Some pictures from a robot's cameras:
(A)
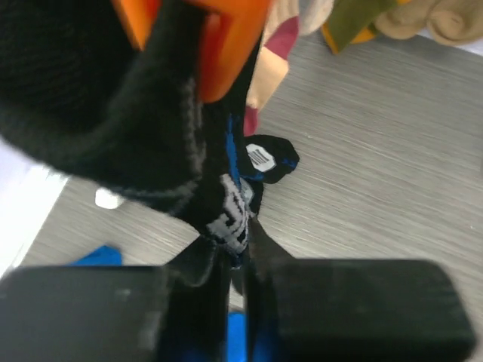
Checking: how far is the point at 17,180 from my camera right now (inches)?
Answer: ~16.0 inches
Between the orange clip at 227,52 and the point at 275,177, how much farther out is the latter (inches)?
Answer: ~12.0 inches
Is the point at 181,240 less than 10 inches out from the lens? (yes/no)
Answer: no
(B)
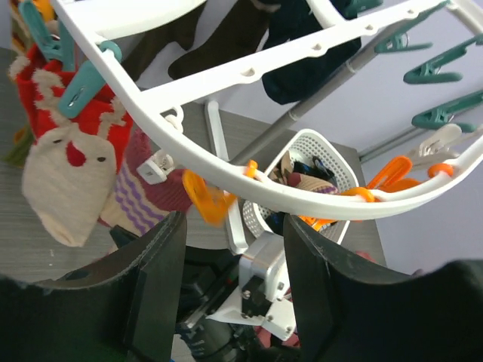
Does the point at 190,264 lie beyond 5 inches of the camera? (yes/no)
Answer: yes
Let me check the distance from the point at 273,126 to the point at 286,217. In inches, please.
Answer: ~15.7 inches
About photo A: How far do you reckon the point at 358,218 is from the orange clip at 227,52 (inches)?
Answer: ~14.4 inches
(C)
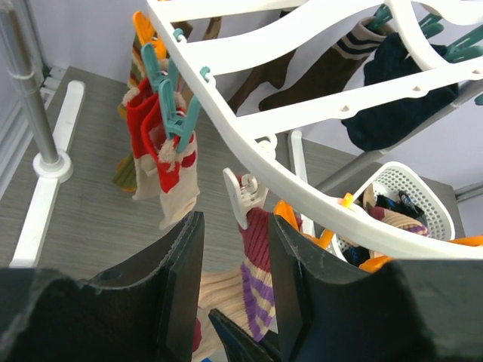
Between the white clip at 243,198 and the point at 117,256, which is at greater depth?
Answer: the point at 117,256
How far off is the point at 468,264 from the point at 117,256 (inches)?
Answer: ~21.3 inches
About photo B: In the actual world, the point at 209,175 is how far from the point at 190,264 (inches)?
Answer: ~5.5 inches
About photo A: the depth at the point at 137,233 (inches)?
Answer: ~15.0 inches
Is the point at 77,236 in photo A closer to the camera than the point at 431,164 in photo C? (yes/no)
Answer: yes
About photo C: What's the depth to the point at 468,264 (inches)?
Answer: ~1.4 inches
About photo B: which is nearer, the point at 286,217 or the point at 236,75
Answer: the point at 286,217
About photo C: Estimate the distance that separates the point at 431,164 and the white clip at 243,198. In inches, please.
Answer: ~33.0 inches
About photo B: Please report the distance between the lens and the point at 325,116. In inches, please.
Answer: ~32.9 inches
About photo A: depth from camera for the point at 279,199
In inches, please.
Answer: ~15.4 inches
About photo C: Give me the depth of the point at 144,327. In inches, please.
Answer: ~2.3 inches
